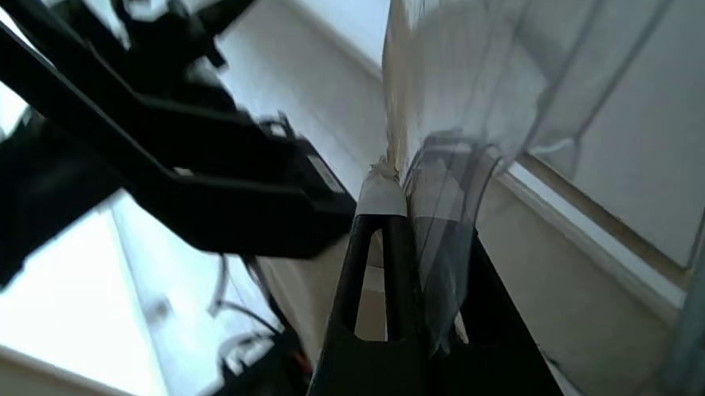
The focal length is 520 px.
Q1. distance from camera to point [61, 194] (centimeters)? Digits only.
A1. 60.0

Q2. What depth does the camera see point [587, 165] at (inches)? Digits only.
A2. 45.2

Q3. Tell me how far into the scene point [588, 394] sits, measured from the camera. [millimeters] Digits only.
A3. 1235

